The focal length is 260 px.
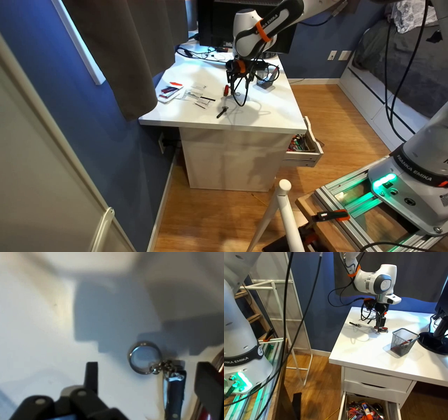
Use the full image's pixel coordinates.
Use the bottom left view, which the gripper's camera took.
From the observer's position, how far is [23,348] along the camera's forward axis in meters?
0.199

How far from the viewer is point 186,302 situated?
0.188 meters

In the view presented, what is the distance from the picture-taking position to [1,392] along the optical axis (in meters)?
0.214

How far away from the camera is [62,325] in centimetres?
19.3

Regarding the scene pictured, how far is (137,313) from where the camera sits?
191mm

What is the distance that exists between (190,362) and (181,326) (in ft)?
0.101

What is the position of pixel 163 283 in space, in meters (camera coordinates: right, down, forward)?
(0.035, -0.036, 0.184)

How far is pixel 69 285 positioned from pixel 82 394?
92 millimetres

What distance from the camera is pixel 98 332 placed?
197 mm

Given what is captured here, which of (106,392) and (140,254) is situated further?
(106,392)

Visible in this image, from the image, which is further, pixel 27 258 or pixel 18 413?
pixel 27 258

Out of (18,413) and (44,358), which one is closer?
(18,413)

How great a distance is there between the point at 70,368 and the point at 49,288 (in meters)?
0.065

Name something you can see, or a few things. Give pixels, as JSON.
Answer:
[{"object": "round metal ring", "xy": [144, 357]}]

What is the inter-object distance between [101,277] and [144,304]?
0.037 m

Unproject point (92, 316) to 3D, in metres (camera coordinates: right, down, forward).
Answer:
(-0.014, -0.014, 0.193)

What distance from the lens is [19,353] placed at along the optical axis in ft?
0.658

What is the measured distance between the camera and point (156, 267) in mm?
181
